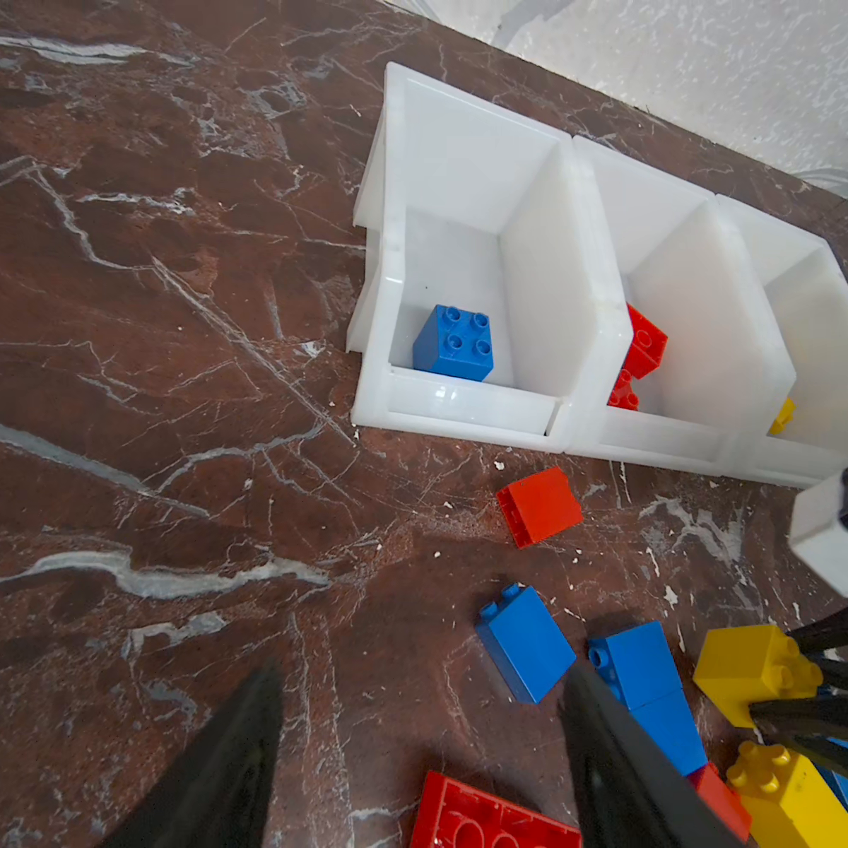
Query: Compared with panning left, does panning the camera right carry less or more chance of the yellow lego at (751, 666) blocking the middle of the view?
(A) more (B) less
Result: (A)
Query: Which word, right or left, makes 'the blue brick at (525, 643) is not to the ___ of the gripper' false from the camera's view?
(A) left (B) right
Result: (B)
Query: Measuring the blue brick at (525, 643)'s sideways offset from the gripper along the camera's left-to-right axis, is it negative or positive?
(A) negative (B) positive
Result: (B)
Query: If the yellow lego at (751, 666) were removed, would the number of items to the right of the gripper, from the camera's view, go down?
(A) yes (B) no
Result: (A)
